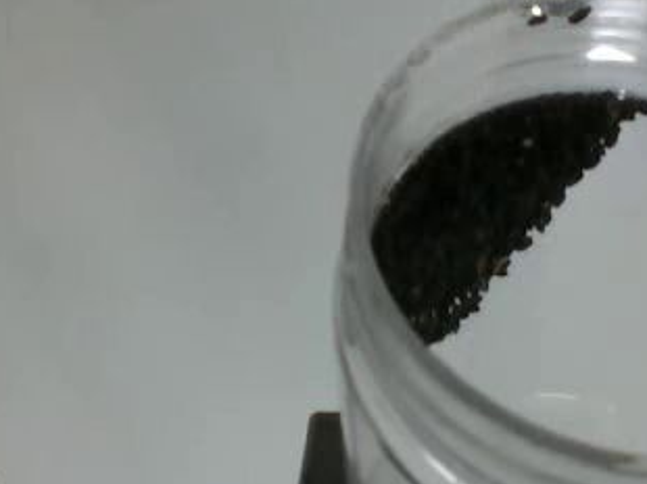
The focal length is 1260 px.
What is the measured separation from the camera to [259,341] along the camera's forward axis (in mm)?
1036

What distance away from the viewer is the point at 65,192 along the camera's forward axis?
39.88 inches

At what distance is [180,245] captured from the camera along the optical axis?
1.022m

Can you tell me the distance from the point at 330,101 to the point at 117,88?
166mm

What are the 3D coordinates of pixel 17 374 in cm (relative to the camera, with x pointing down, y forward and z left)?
(11.0, 104.1, 25.2)

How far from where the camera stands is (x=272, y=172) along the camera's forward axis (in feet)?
3.309

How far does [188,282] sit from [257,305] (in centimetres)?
5.9

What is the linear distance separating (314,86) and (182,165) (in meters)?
0.122

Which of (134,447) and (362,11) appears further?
(134,447)

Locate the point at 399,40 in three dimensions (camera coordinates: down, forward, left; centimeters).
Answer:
(-15.4, 97.6, -5.8)

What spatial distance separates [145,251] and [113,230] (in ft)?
0.098

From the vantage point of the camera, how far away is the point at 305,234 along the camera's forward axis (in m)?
1.019

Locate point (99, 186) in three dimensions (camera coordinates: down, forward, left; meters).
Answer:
(-0.044, 1.012, 0.178)

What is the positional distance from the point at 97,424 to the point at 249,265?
18.7 cm

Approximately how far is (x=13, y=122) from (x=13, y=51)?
5.5cm

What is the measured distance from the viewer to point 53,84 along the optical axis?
0.997 meters

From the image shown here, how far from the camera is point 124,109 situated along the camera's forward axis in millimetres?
999

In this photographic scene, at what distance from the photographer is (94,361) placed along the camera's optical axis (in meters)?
1.040

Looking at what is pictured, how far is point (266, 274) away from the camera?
3.365 ft
